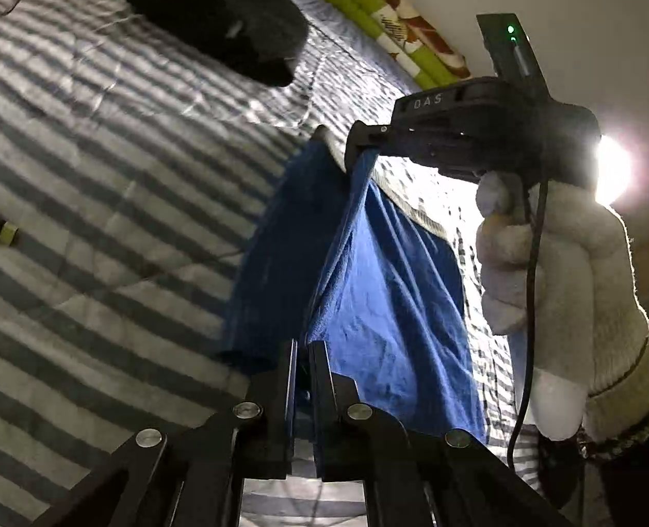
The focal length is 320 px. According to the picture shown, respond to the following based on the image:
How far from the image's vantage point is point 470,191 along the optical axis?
0.714 m

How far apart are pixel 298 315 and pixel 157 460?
11.6 cm

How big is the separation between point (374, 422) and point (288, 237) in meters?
0.136

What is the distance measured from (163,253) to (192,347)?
4.7 centimetres

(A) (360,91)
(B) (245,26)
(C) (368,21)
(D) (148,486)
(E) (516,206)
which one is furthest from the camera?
(C) (368,21)

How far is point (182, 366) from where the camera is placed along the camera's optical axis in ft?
0.400

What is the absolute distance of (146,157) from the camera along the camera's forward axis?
152mm

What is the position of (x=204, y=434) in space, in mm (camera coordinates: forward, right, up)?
(64, -28, -41)

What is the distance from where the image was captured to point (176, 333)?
0.415ft

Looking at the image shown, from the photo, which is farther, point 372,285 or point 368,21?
point 368,21

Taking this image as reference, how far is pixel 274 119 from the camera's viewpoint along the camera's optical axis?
0.844ft

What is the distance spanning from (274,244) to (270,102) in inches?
6.38

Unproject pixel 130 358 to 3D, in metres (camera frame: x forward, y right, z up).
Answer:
(0.107, -0.078, -0.039)

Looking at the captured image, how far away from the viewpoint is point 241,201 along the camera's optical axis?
0.189 m

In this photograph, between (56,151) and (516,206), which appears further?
(516,206)

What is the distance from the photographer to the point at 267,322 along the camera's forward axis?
0.156 metres

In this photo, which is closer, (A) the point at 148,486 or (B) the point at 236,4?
(A) the point at 148,486

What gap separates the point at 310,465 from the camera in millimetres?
139

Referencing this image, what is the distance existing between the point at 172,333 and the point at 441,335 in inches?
8.84

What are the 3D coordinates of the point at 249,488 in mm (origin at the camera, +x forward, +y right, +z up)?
(114, -32, -101)

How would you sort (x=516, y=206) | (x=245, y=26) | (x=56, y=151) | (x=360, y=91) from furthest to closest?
(x=360, y=91) → (x=245, y=26) → (x=516, y=206) → (x=56, y=151)

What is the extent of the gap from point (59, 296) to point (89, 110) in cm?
11.7

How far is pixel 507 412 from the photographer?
345 mm
